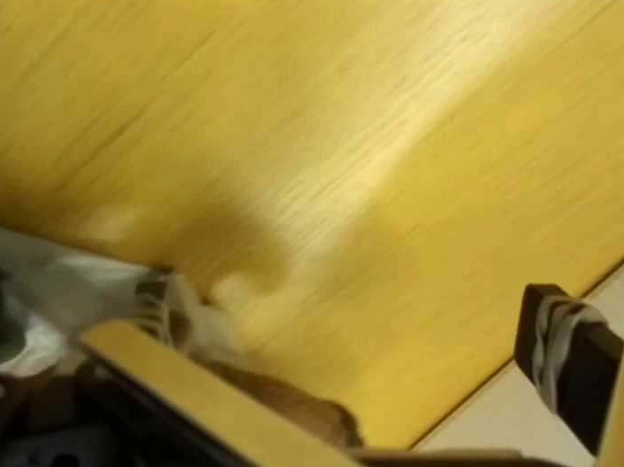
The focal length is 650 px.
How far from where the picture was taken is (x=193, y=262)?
0.254 m

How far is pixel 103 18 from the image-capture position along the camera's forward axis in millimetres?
186

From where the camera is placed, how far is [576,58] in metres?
0.245

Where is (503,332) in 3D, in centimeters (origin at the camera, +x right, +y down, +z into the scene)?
(9.2, 4.9, 34.0)

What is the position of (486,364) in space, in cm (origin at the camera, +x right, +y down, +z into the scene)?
(8.7, 6.7, 35.3)

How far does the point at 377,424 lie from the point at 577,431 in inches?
9.01

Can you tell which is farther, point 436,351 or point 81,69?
point 436,351

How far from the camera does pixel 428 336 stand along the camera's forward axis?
32.7 cm

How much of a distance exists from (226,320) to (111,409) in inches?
6.94

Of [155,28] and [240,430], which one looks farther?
[155,28]

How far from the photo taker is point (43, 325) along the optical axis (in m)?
0.239

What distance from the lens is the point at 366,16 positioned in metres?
0.211

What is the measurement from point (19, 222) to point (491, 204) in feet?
0.609

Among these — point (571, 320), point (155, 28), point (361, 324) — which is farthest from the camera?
point (361, 324)

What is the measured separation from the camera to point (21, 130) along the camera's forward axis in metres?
0.199

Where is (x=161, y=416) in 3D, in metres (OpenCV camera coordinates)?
(-0.022, 0.027, 0.094)

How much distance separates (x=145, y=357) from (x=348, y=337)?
0.665ft

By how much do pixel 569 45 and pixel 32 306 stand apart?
0.214 m

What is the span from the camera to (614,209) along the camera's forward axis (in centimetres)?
30.2

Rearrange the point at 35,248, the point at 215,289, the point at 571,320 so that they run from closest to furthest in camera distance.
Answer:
the point at 571,320 → the point at 35,248 → the point at 215,289

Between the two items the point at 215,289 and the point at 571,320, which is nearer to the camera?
the point at 571,320

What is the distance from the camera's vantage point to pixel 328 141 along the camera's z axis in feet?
0.779

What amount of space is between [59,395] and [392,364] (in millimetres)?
242
